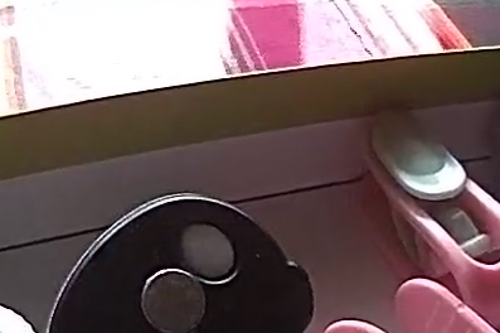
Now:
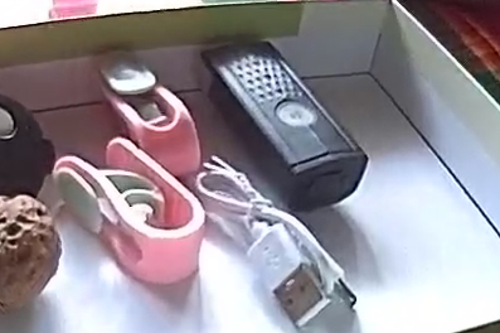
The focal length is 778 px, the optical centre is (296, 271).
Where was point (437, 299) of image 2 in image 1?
out of view
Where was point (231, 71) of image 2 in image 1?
out of view
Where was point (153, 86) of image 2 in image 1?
[463, 183]
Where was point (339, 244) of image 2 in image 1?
out of view
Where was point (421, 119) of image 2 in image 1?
out of view
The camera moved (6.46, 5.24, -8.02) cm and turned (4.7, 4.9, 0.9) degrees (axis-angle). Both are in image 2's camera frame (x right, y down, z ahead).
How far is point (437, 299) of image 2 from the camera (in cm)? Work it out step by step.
In image 1: out of view, so can't triangulate
Estimated depth ~ 22.7 cm
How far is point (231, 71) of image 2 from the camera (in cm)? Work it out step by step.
In image 1: out of view, so can't triangulate
Estimated depth ~ 24.8 cm
